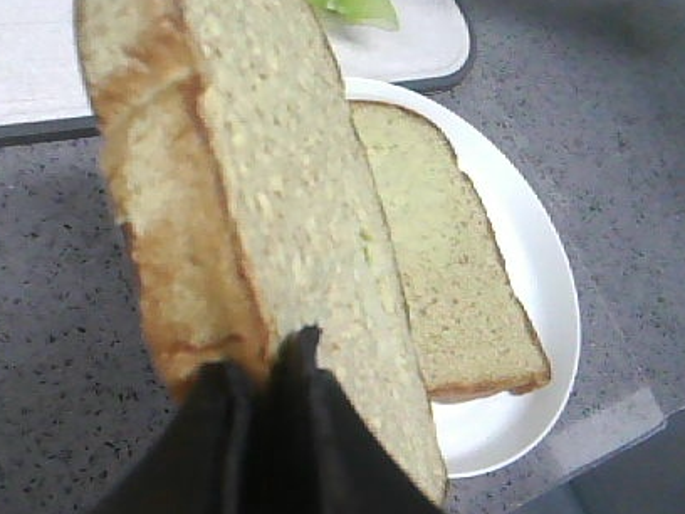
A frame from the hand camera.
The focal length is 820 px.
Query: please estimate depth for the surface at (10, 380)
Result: Approximately 274 mm
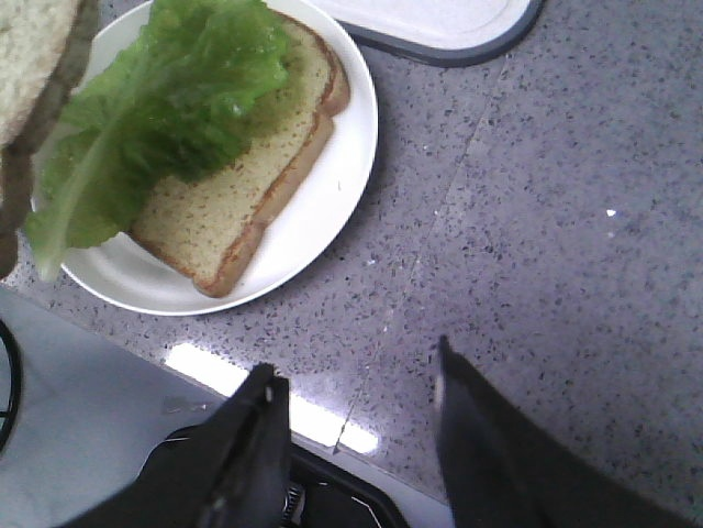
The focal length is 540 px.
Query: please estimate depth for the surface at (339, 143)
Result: Approximately 276 mm
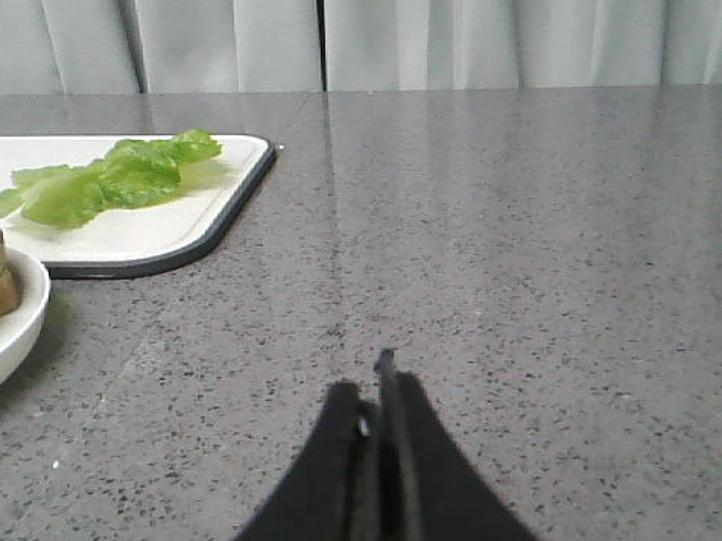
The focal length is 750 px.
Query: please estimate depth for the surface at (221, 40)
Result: Approximately 774 mm
